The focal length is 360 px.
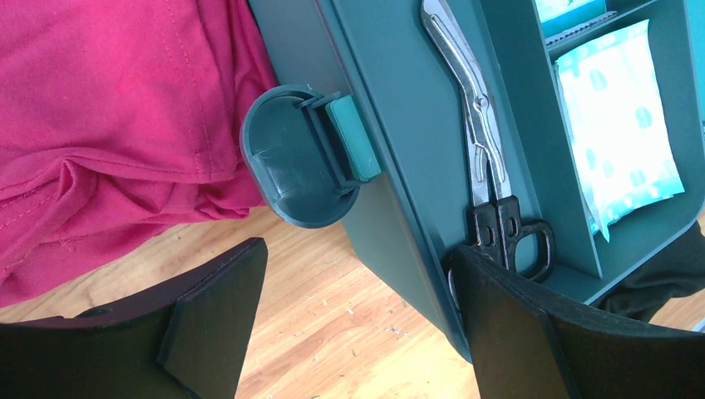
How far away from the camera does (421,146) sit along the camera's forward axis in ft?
0.466

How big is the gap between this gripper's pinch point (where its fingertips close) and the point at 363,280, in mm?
113

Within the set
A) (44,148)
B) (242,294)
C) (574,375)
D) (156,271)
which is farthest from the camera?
(156,271)

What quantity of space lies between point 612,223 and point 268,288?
0.655 feet

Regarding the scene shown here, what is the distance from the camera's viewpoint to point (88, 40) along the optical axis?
16.6 cm

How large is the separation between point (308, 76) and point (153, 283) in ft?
0.513

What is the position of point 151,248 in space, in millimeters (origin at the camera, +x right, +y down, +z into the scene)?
(-120, 26, 206)

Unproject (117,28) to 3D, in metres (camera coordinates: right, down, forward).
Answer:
(-0.115, -0.083, 0.169)

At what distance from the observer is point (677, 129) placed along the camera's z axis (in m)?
0.171

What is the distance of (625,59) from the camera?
0.165 metres

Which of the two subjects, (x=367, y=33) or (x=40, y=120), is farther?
(x=40, y=120)

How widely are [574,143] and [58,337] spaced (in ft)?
0.615

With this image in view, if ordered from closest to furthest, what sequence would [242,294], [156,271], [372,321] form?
1. [242,294]
2. [156,271]
3. [372,321]

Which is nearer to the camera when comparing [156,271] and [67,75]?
[67,75]

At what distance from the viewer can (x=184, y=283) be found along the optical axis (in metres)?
0.094

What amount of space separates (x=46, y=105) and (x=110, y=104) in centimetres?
2.5

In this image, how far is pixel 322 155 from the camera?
0.120 metres

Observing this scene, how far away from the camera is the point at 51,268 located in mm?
174

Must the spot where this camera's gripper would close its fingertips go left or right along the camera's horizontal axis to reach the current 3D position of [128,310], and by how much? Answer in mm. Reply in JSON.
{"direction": "left", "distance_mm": 46}

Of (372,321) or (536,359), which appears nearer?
(536,359)

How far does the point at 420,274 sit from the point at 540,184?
7.6 cm

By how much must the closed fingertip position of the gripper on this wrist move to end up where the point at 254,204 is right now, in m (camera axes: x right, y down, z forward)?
(-0.058, -0.018, 0.053)

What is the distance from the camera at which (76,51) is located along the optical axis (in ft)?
0.541

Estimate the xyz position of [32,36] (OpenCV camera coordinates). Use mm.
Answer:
(-146, -74, 159)

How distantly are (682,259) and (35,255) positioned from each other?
43.1 cm

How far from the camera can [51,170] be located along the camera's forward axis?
152 millimetres

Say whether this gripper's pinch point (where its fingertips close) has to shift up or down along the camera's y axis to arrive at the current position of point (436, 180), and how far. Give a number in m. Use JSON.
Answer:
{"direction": "up", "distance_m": 0.028}
